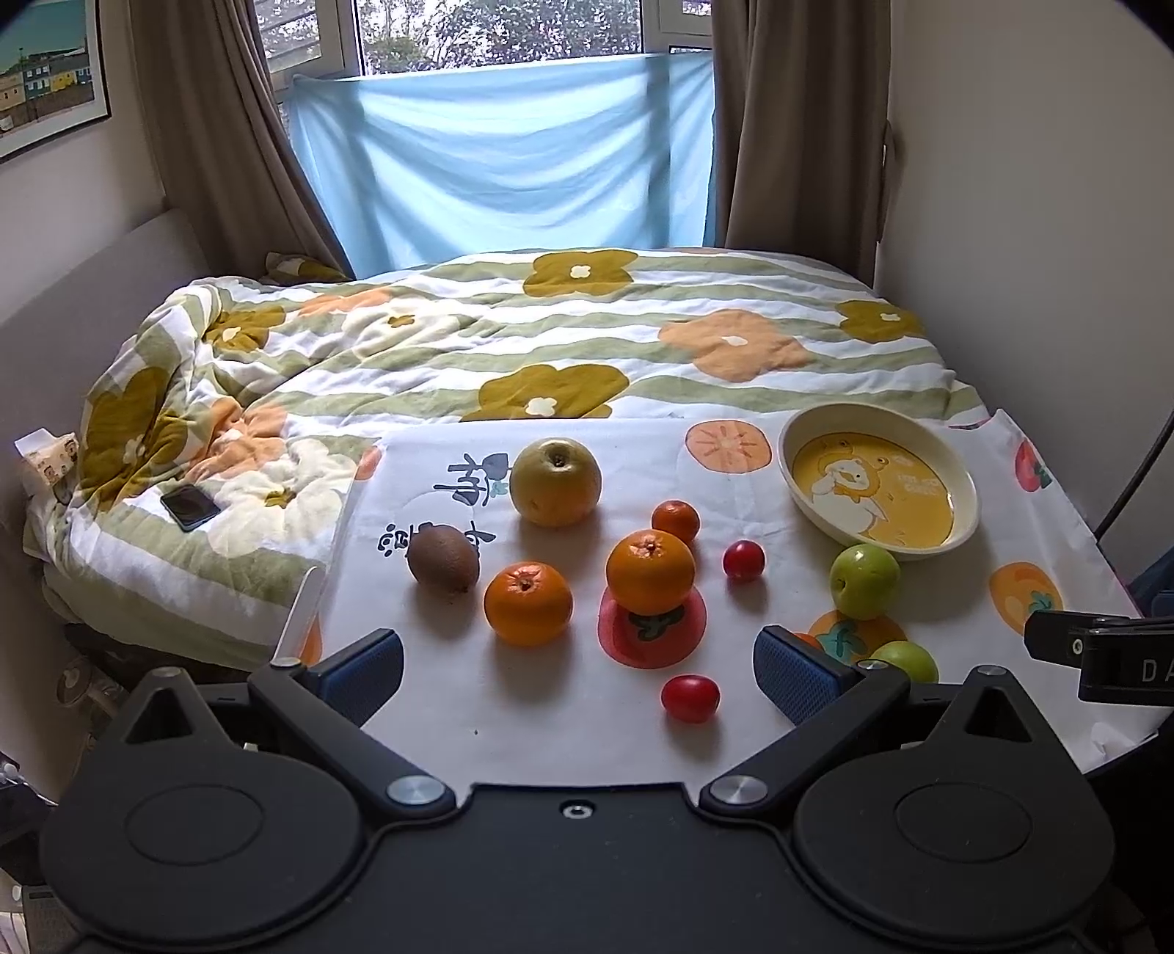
Which object is larger in real-world size, the kiwi at x=442, y=558 or the yellow pear at x=556, y=481?
Answer: The yellow pear
Which way must the kiwi at x=442, y=558 move to reach the phone at x=189, y=507, left or right?
Answer: Left
With respect to the yellow duck bowl at x=962, y=529, is the kiwi at x=442, y=558 on the right or the left as seen in the photo?
Answer: Left
Tell me: is the phone at x=189, y=507 closer to or farther from the camera than the yellow duck bowl at x=962, y=529?
Answer: Farther
to bring the yellow pear at x=556, y=481 to the phone at x=189, y=507, closer to camera or farther from camera?
Answer: Farther
